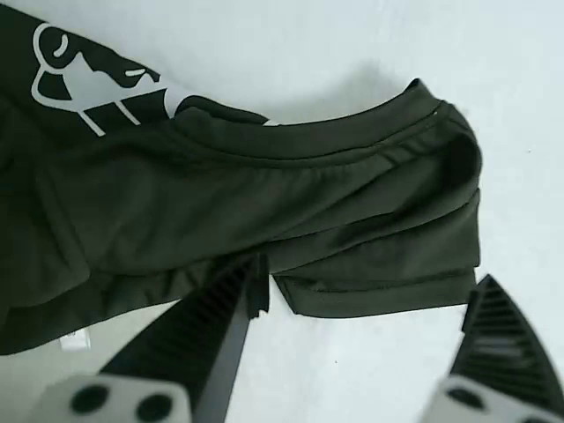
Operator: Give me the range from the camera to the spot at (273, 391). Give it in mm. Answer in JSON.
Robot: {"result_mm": 241}
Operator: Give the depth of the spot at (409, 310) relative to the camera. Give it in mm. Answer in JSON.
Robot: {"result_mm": 234}
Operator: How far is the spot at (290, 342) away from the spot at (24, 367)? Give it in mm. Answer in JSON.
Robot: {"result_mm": 154}
